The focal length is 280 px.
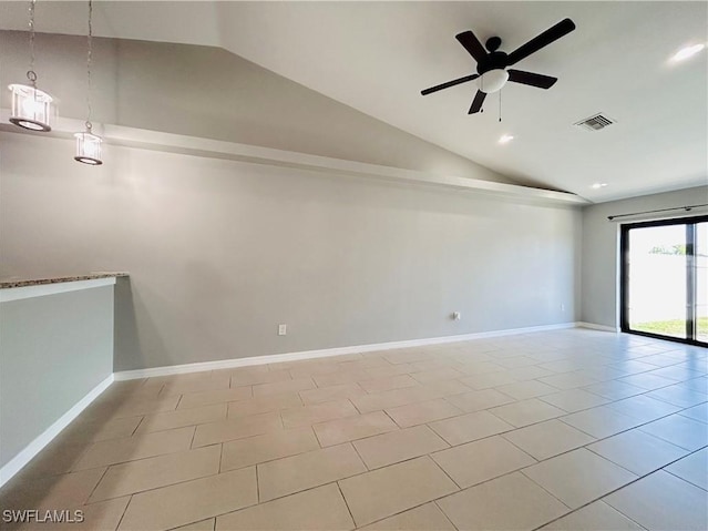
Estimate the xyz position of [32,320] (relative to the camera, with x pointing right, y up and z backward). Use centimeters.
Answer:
(-206, -35, -177)

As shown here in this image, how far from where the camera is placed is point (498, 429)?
207 cm

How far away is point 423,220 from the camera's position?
14.1 ft

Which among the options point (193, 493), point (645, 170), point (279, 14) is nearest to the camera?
point (193, 493)

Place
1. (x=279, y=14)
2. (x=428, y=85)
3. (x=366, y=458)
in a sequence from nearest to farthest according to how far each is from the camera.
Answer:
(x=366, y=458) < (x=279, y=14) < (x=428, y=85)

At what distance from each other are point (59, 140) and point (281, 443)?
3.52 metres

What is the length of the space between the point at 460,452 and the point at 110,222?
3.79m

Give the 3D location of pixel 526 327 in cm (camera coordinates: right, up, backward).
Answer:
(323, -115, -519)

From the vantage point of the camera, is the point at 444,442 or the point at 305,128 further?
the point at 305,128

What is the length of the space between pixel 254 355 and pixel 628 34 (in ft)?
15.3

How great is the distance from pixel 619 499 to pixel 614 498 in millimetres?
24

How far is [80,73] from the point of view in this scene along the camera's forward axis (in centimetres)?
278

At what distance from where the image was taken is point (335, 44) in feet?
9.34

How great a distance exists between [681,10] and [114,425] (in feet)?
16.9

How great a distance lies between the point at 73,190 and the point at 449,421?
162 inches

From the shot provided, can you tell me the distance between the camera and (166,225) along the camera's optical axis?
307 cm

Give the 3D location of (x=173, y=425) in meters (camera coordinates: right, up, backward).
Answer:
(-1.36, -1.20, -2.09)

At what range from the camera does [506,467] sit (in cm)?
169

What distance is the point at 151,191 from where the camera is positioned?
9.89ft

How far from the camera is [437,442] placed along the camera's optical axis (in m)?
1.92

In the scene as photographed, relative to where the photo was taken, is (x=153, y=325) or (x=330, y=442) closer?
(x=330, y=442)

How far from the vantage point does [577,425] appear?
2140 mm

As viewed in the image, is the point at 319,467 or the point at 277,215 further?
the point at 277,215
